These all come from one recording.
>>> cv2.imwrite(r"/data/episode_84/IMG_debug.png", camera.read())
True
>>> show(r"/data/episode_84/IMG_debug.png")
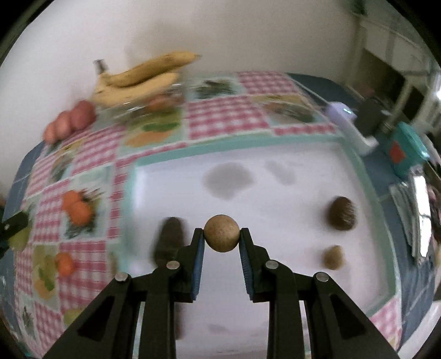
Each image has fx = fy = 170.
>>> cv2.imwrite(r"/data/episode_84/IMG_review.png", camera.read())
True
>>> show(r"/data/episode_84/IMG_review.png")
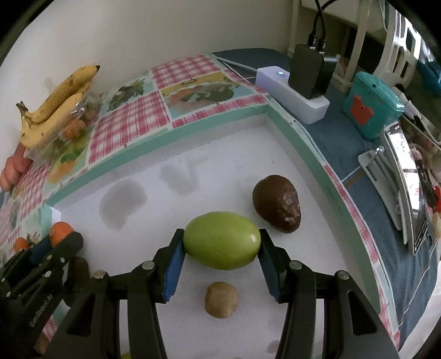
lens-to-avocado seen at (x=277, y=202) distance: 10.9 centimeters.
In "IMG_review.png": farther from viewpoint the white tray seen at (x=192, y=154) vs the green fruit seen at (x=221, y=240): The white tray.
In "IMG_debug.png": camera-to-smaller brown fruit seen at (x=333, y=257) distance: 12.7 centimeters.
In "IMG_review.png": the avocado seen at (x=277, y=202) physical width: 3.1 centimeters.
